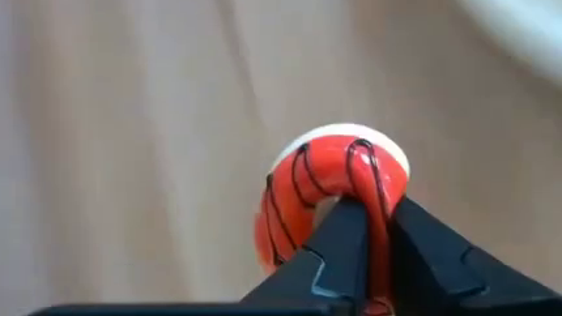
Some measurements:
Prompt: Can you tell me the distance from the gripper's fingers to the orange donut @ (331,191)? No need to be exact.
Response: About 2 centimeters

